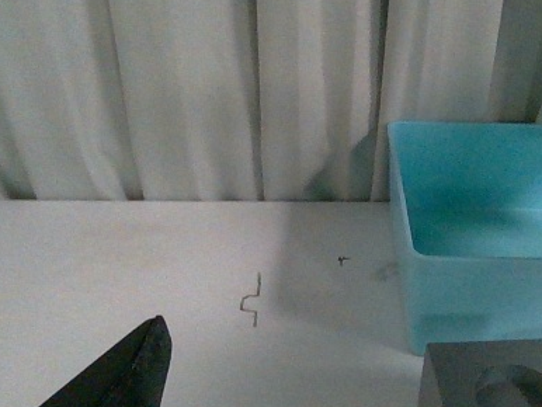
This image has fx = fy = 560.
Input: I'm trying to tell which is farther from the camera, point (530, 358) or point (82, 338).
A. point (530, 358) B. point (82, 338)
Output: B.
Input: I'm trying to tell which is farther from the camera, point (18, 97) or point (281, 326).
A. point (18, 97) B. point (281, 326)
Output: A.
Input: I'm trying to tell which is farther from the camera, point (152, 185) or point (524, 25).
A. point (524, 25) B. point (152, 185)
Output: B.
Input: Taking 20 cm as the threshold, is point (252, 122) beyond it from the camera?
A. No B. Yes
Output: B.
